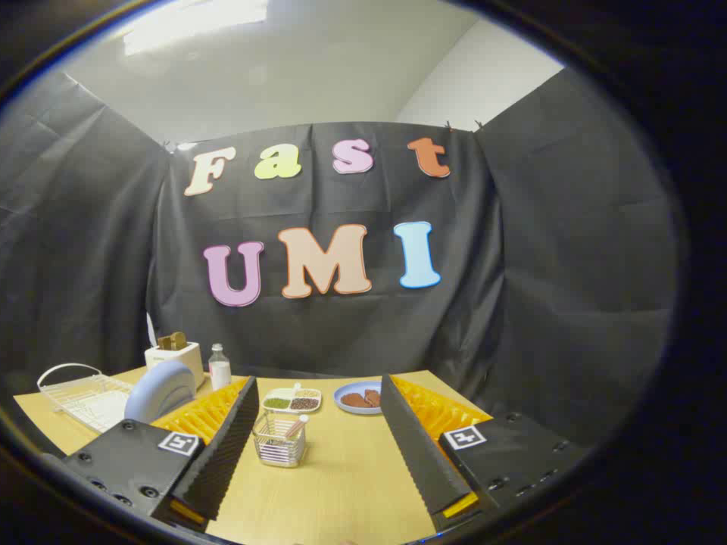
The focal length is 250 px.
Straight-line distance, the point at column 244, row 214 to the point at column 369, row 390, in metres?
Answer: About 0.988 m, straight-line.
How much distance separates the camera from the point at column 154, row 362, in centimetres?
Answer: Maybe 45.3 cm.
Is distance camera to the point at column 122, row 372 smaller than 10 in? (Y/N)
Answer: N.
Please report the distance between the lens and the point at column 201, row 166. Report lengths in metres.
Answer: Around 1.063 m.
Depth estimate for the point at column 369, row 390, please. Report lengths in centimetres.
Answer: Its depth is about 64.5 cm.
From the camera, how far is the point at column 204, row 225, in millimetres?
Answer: Somewhere near 1015 mm.
